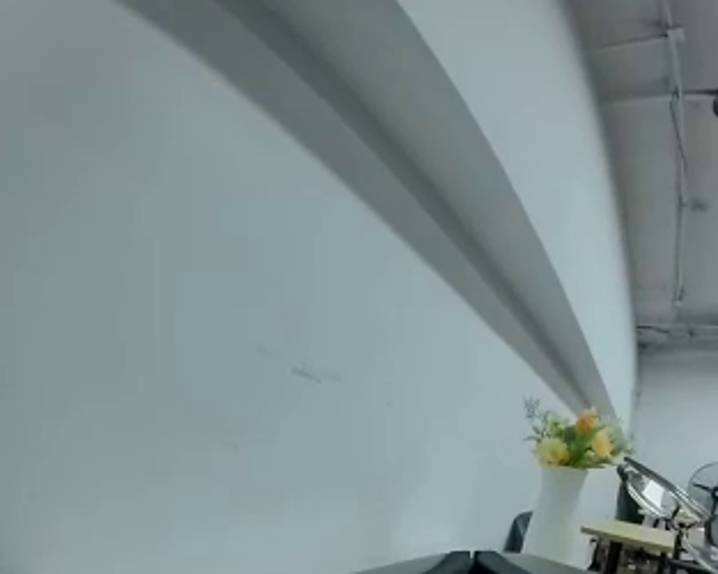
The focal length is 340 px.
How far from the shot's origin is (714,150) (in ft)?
5.795

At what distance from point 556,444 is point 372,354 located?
1.099 ft

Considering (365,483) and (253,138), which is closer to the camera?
(253,138)

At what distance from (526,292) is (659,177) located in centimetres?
225.9

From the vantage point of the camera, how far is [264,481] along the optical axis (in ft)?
1.370

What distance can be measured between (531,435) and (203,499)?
3.684ft

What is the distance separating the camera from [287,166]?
1.670 feet

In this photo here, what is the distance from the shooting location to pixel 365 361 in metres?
0.570

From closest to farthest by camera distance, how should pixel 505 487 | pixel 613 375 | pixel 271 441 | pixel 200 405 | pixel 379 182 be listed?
pixel 200 405 < pixel 271 441 < pixel 379 182 < pixel 505 487 < pixel 613 375

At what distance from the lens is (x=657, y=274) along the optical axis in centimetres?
287.0

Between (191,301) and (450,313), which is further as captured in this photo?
(450,313)

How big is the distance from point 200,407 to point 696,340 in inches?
227.75

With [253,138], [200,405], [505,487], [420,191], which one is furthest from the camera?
[505,487]

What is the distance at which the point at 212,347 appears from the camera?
41.0 cm

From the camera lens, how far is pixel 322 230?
54.1 cm

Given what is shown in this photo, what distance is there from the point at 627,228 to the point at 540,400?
2.496 metres

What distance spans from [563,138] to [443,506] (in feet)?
3.736

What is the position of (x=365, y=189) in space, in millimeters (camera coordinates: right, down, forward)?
(8, -166, 612)

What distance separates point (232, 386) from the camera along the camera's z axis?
417 millimetres

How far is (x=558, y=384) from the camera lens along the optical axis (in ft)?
4.442

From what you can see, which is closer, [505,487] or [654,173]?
[505,487]

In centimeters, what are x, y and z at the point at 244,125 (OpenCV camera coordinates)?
(-15.4, -21.1, 46.8)

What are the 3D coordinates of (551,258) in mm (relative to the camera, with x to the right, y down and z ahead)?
(477, -93, 802)
